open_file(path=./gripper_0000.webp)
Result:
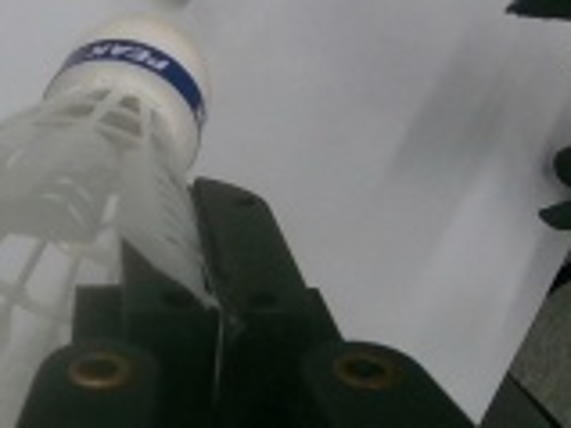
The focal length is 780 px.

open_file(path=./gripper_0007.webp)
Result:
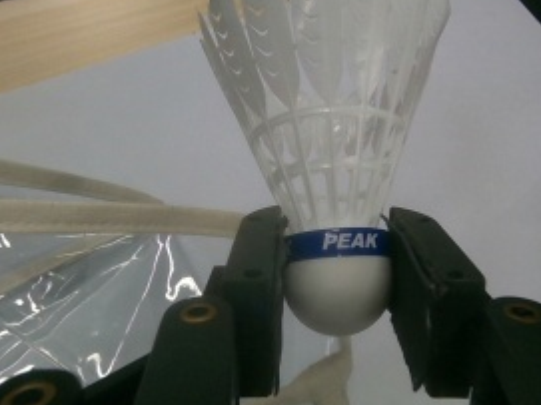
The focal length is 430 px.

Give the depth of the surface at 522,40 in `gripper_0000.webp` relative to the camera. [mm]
504 millimetres
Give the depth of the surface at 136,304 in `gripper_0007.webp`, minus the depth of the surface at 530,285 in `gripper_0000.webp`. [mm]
-172 millimetres
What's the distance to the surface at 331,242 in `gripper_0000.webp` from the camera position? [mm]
397 millimetres
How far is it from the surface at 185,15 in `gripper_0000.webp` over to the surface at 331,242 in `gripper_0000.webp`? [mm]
133 millimetres
